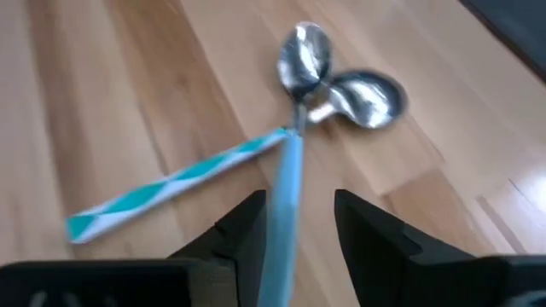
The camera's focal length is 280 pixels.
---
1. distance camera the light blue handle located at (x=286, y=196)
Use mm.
123 mm
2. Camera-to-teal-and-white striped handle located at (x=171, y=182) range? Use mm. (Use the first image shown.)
122 mm
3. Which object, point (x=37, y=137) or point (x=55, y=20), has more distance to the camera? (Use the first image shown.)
Point (x=55, y=20)
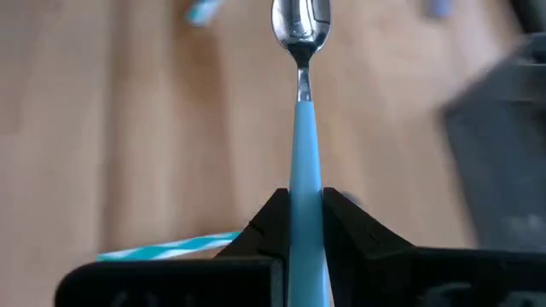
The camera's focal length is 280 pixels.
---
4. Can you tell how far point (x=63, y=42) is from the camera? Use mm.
202 mm
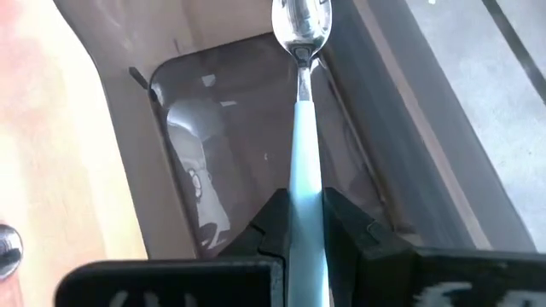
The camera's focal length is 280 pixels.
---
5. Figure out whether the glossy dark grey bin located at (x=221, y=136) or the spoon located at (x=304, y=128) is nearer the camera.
The spoon
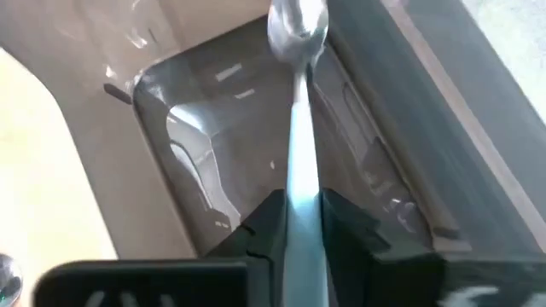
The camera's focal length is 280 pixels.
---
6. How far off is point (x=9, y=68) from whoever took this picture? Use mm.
172 mm
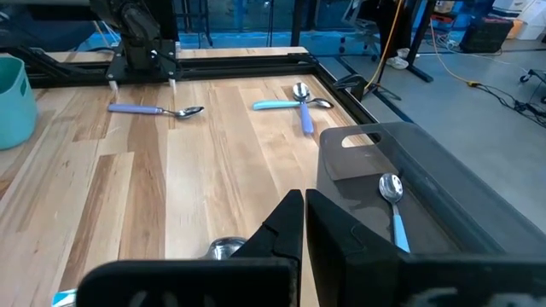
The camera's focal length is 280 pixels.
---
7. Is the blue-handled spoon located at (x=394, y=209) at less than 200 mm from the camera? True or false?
False
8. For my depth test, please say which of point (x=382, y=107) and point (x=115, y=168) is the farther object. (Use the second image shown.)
Point (x=382, y=107)
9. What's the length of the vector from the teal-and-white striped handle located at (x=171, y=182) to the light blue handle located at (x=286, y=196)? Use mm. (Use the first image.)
51 mm
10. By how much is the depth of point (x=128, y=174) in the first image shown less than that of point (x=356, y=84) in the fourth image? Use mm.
36 mm
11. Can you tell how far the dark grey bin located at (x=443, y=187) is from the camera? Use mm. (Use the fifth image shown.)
329 mm
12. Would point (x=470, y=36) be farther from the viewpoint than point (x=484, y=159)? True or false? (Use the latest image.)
True
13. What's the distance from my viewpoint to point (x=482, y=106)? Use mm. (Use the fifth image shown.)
2519 mm
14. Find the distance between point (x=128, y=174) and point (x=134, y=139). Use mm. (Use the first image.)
19 mm
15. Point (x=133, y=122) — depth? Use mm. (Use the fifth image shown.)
446 mm
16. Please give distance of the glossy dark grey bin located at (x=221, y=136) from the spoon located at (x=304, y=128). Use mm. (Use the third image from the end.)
87 mm
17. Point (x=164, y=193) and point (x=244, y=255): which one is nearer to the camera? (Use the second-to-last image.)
Point (x=244, y=255)
